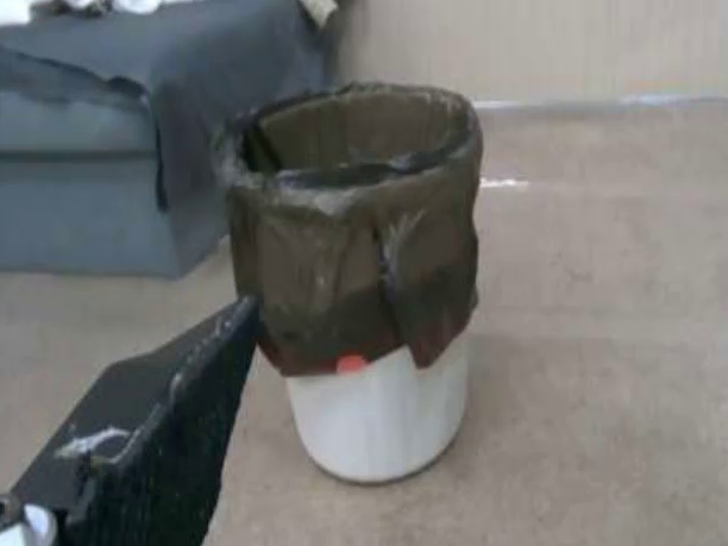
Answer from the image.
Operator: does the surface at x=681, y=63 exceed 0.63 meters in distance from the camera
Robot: yes
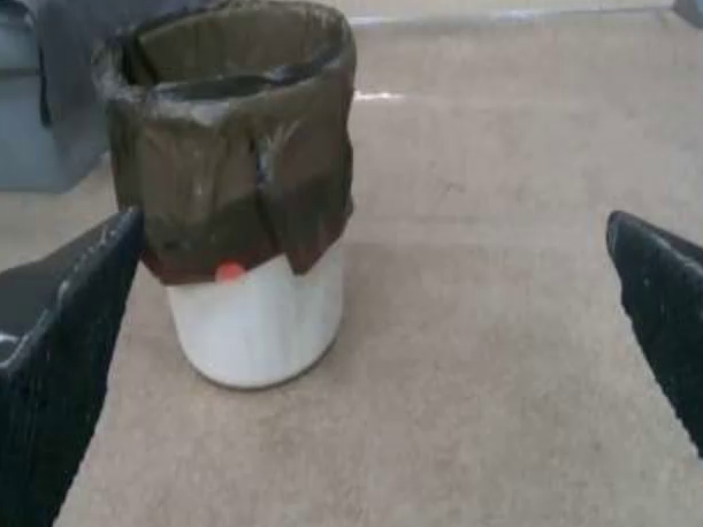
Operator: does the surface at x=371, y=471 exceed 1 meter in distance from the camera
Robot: no
